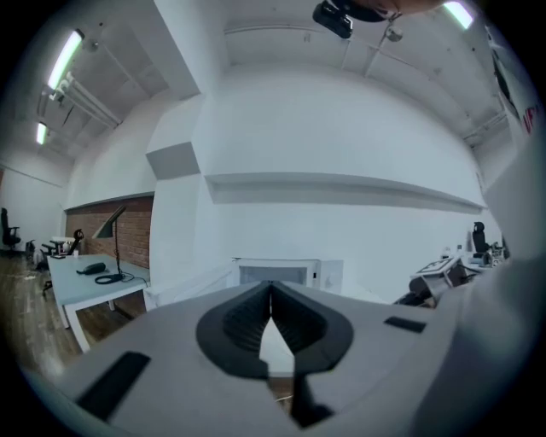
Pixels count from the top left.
Q: The microwave @ [277, 273] to pixel [337, 237], how far?
A: I'd say 20.8 in.
Q: Depth reading at pixel [322, 209]?
A: About 33.5 in.
